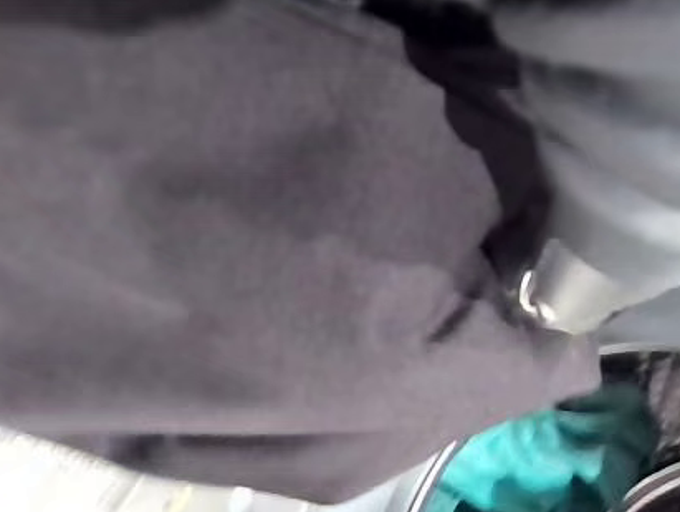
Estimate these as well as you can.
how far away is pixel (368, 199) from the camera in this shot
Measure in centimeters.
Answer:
Around 9.0cm.
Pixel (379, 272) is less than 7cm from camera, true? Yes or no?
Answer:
No.
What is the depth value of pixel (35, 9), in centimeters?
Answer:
Around 9.6cm.
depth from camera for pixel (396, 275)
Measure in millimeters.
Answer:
Around 94mm.
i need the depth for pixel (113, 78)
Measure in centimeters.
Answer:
Around 9.5cm.
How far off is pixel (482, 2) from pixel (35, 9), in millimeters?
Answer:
Around 76mm.
